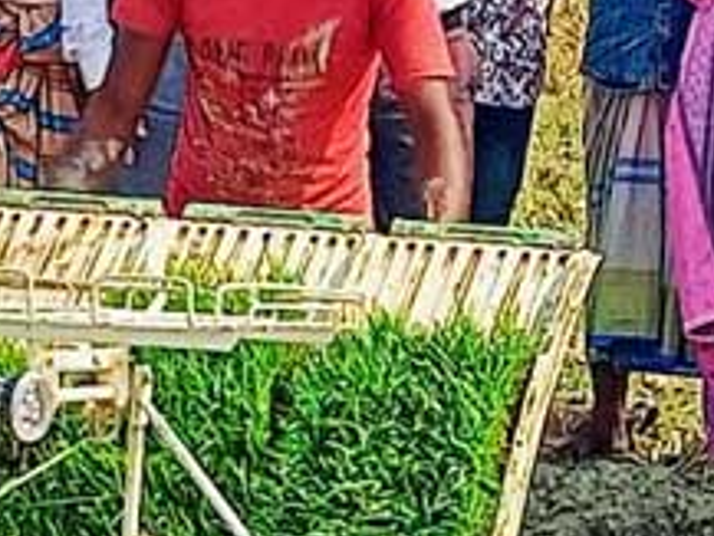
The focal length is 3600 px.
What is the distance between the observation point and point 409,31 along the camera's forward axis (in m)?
7.12

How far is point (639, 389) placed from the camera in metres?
10.4

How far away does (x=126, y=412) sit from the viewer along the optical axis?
18.3 ft

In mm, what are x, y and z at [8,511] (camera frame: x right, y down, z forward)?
(-616, 430, 6373)

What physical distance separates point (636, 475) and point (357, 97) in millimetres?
2048

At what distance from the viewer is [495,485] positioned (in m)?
6.15

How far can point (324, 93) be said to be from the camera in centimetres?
724

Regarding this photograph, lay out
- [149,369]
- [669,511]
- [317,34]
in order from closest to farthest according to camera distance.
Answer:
[149,369], [317,34], [669,511]

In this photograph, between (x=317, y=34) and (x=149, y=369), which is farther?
(x=317, y=34)

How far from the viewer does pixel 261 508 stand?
6.20 metres

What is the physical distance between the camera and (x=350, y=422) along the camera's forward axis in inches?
244

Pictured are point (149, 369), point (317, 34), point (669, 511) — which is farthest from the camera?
point (669, 511)

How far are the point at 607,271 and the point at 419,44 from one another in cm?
242

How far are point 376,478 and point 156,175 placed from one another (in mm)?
2858

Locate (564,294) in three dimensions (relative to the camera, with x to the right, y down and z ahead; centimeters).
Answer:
(37, 5, 641)

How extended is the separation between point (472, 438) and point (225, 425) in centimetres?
44

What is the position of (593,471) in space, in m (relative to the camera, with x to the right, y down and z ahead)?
(0.60, 0.51, 9.05)

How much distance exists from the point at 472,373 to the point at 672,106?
124 inches

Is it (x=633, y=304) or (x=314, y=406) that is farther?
(x=633, y=304)

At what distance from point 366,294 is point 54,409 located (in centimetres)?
118

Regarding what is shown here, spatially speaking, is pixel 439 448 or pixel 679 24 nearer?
pixel 439 448

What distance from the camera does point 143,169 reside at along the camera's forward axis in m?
8.89

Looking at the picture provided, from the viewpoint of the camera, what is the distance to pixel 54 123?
9.34 metres
